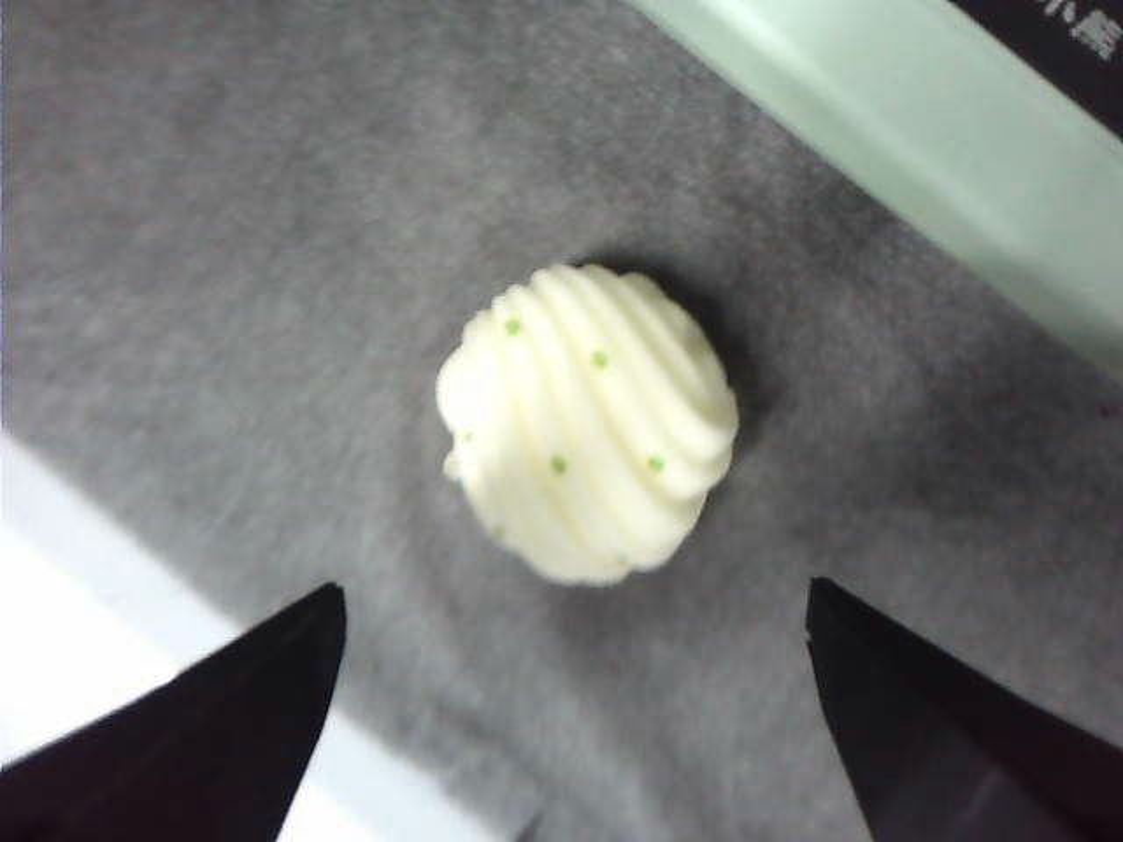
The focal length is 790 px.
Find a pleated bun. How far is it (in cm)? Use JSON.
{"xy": [588, 423], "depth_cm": 13.2}
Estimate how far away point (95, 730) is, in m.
0.081
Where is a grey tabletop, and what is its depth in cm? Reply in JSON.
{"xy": [213, 264], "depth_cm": 16.8}
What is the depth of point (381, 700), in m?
0.174
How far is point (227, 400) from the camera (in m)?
0.171
